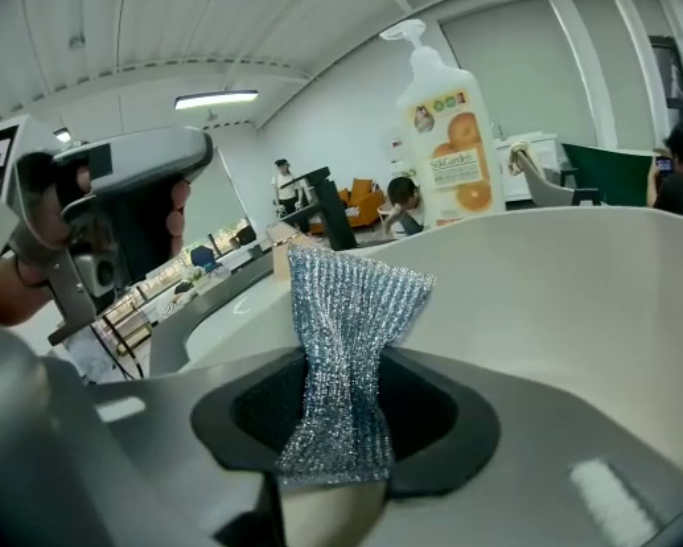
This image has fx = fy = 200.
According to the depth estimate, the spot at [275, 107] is 9 ft from the camera.
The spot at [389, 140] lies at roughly 8 ft from the camera.
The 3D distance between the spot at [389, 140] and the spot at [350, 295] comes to 10 ft.
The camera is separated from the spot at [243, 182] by 12 ft.
